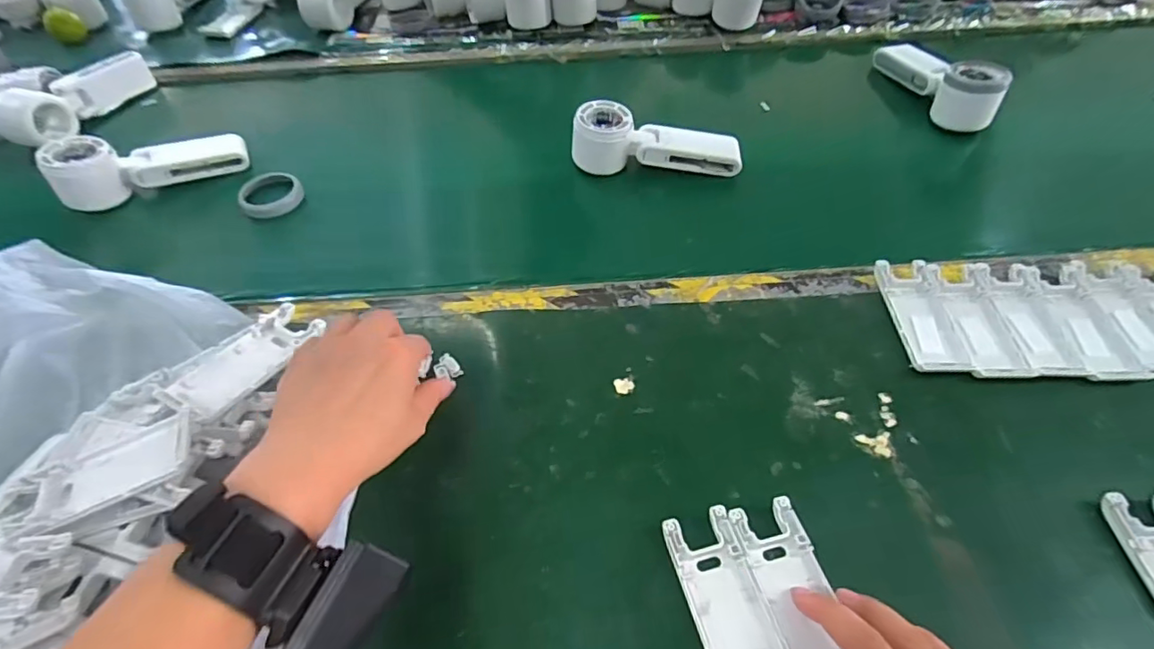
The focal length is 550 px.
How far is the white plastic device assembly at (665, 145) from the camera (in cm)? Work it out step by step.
Edge pixels: (571, 141), (739, 143)
Actual size: about 16.8 cm
Apparent size = sqrt((739 - 571)^2 + (143 - 141)^2) = 168 px
Distance from the camera = focal length * actual size / apparent size = 550 * 16.8 / 168 = 55.0 cm
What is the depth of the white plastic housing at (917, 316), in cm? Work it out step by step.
Edge pixels: (913, 263), (948, 372)
Actual size: about 8.7 cm
Apparent size = sqrt((948 - 913)^2 + (372 - 263)^2) = 114 px
Distance from the camera = focal length * actual size / apparent size = 550 * 8.7 / 114 = 42.0 cm
